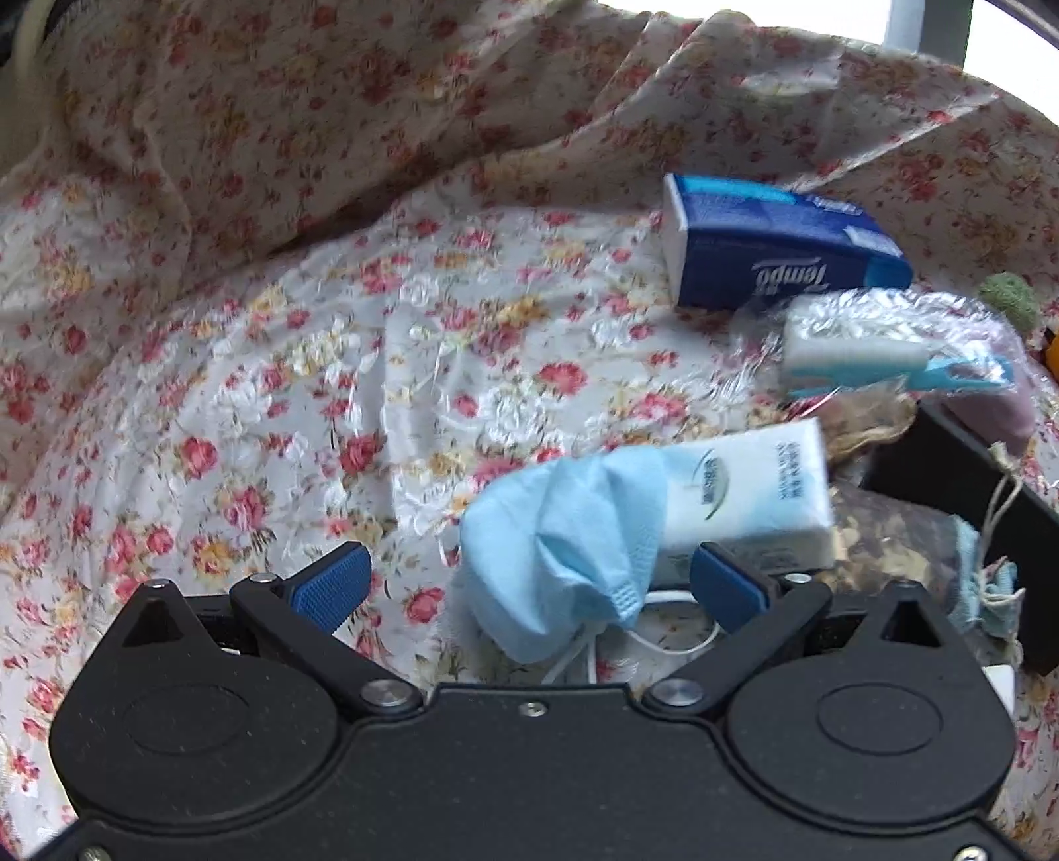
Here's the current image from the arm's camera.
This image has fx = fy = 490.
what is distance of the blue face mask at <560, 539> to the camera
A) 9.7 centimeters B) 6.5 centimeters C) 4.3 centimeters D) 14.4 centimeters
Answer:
D
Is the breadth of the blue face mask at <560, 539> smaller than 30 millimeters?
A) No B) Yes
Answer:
A
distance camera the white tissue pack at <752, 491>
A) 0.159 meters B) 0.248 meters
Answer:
A
